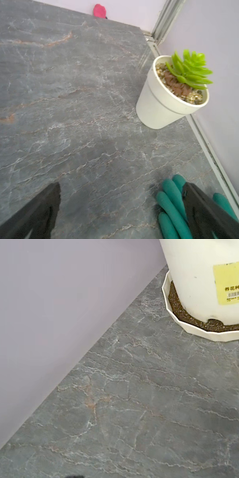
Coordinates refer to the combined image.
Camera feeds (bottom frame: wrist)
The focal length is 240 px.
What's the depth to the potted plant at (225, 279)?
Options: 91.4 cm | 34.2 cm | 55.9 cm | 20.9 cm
20.9 cm
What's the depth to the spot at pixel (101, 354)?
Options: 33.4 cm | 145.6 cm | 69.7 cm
33.4 cm
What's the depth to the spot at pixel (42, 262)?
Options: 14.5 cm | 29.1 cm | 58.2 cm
29.1 cm
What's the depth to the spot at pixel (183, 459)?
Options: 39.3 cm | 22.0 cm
22.0 cm
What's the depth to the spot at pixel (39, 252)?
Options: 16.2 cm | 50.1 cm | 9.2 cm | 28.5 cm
28.5 cm
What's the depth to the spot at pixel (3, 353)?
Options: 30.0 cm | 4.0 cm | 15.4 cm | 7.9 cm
30.0 cm
